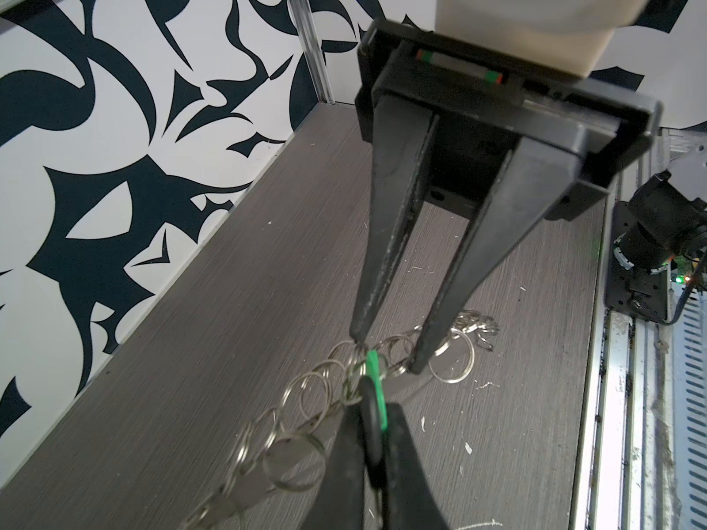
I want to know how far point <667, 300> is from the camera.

Close to 39.2 cm.

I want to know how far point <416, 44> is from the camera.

Close to 9.8 cm.

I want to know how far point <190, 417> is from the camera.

Close to 47.6 cm.

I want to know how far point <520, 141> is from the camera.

Close to 8.6 cm.

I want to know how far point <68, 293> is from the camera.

Close to 51.3 cm.

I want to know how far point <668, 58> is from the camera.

Close to 46.5 cm.

